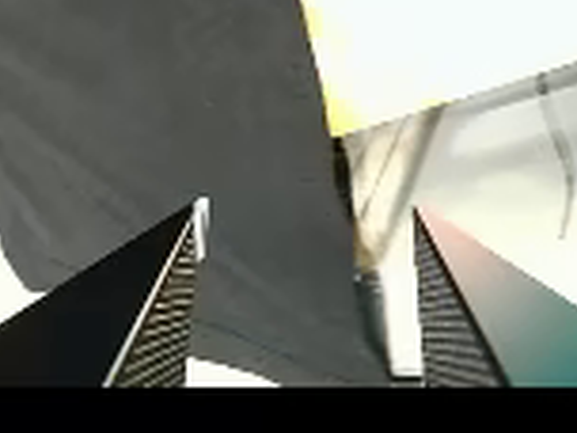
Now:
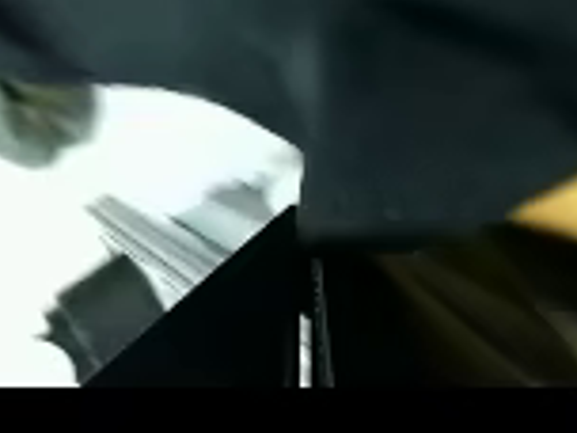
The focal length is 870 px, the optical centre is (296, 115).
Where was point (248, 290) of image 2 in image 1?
on the gripper
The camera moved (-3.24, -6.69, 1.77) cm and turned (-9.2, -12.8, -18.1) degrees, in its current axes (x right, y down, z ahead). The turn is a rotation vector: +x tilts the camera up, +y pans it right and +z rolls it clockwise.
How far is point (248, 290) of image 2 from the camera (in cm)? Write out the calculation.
Match in image 1: it moves with the camera, so can't triangulate
Estimated depth ≈ 15.0 cm
